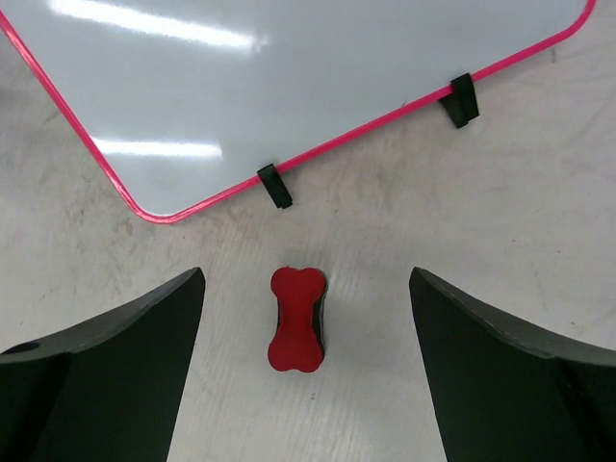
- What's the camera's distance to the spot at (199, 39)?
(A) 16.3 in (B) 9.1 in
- B
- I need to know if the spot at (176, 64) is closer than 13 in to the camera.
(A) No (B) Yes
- B
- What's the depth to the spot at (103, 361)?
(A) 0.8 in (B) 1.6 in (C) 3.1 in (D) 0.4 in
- C
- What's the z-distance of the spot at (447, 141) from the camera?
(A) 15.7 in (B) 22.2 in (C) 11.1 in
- C
